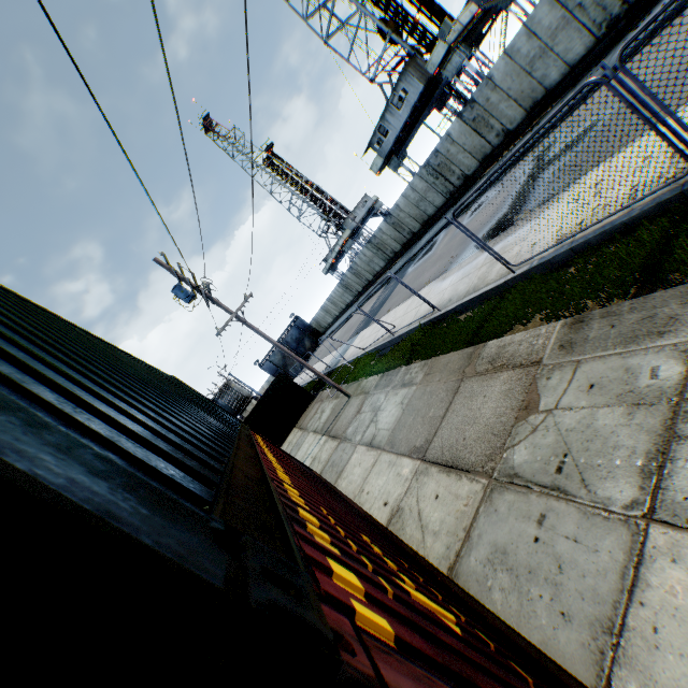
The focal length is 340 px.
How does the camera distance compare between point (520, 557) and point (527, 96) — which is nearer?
point (520, 557)

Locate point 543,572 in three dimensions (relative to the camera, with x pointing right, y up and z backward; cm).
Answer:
(199, -228, -343)

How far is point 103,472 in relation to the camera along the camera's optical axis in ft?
1.94

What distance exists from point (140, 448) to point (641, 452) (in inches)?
167

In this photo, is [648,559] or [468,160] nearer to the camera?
[648,559]

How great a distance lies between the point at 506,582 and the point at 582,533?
38.4 inches

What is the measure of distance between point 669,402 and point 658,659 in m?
2.17

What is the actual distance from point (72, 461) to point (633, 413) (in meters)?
4.71

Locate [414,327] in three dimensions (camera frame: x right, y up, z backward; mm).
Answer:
(2706, 640, -13219)

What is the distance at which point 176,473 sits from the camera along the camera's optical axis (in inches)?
43.0

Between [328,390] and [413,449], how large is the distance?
44.4 feet

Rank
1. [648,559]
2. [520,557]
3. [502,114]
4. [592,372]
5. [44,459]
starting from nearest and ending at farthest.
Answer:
[44,459] < [648,559] < [520,557] < [592,372] < [502,114]

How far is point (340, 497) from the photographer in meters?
7.32

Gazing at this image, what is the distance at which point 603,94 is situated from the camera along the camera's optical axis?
464 inches

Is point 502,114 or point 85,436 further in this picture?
point 502,114

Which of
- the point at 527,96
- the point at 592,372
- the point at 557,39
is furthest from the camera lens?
the point at 527,96

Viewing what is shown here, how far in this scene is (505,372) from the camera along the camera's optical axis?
6129 millimetres

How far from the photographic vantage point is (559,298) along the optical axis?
6199 mm

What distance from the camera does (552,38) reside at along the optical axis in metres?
14.7

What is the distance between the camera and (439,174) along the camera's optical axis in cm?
2314

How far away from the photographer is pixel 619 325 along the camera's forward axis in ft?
15.0

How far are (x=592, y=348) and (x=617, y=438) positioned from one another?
59.4 inches

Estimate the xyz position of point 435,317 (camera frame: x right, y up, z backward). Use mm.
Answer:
(3154, 904, -11805)
